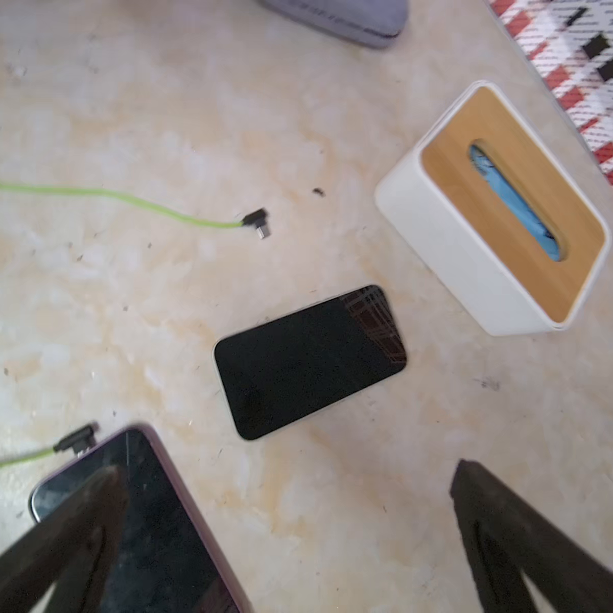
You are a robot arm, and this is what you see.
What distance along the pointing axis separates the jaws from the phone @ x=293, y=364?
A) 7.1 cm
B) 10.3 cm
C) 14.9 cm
C
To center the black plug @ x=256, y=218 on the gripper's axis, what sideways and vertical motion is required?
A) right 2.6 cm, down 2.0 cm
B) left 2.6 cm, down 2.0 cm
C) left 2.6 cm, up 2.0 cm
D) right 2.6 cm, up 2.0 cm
C
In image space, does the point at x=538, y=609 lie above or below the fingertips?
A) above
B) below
B
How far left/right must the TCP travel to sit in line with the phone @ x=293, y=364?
Right 0.4 cm.
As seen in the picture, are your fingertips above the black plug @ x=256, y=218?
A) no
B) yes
A
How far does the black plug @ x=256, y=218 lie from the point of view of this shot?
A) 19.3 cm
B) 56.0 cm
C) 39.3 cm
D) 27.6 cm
D
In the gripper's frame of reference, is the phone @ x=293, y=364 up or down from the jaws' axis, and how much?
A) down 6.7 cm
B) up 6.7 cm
A
